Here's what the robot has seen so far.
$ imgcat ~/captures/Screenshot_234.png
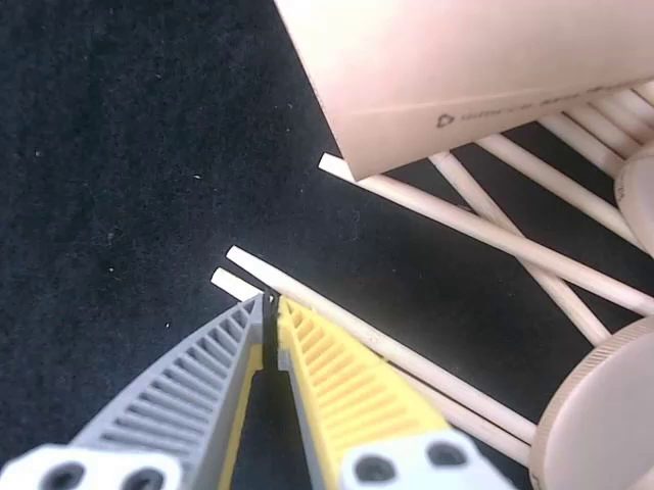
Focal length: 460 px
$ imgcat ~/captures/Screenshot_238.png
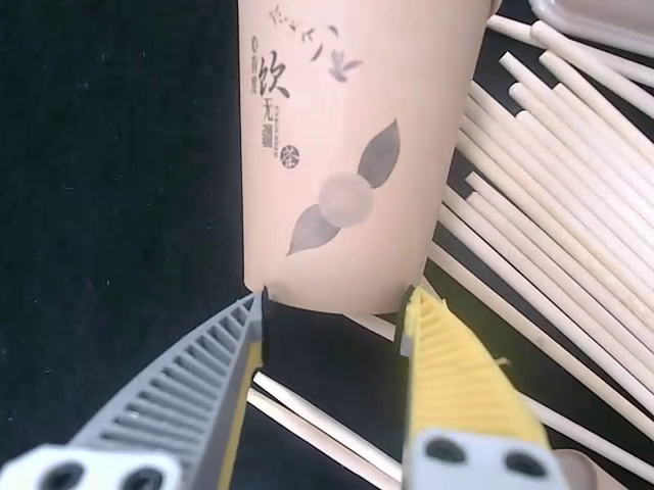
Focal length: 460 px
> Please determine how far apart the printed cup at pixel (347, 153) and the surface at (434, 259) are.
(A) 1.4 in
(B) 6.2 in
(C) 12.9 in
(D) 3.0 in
D
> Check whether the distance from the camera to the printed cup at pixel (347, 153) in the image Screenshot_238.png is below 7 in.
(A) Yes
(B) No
A
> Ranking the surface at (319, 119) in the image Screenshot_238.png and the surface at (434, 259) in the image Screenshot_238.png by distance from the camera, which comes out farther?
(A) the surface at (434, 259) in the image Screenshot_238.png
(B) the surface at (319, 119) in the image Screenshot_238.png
A
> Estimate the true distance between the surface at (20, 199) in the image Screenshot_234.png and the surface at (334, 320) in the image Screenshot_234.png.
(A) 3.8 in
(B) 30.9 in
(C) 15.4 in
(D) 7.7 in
A
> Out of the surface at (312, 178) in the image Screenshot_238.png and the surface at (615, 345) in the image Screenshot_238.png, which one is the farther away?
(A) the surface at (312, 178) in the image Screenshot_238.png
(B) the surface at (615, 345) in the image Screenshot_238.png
B
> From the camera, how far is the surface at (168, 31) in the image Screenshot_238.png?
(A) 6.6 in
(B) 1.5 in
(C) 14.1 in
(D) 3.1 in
A
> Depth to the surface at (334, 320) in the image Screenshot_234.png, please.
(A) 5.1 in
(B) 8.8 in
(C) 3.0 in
A
